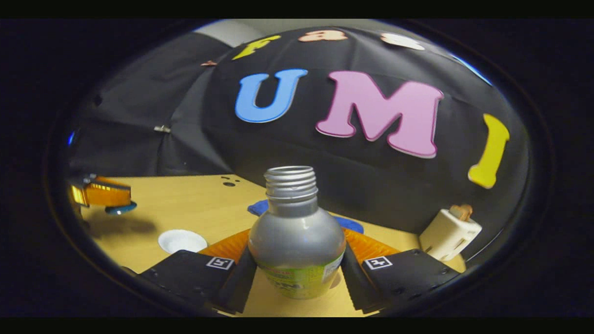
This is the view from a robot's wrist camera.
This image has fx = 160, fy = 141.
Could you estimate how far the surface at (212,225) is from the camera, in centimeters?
28.3 cm.

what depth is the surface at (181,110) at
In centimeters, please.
62.1 cm.

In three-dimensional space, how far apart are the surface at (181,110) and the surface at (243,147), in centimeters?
43.6 cm.

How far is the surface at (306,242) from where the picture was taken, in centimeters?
8.1 cm.

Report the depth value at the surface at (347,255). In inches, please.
3.6 in.

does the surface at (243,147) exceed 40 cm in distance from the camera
Yes.

